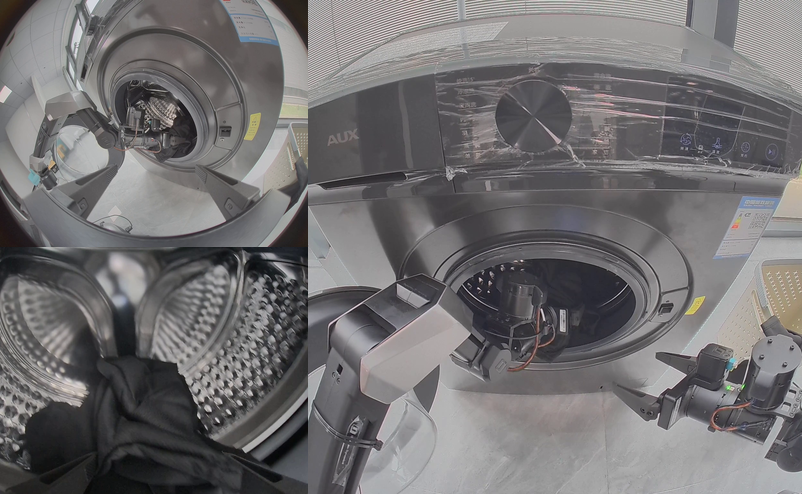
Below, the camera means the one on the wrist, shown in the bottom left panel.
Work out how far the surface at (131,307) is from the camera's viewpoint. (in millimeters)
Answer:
It's roughly 185 millimeters from the lens.
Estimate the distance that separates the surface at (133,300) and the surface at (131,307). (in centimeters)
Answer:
Best guess: 1 centimeter.
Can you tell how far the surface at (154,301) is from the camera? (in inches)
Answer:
The camera is 8 inches from the surface at (154,301).
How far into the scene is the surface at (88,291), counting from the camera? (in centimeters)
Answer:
16 centimeters or so.
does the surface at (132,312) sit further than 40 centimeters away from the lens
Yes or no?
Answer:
No
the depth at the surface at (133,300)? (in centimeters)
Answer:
Somewhere near 18 centimeters.
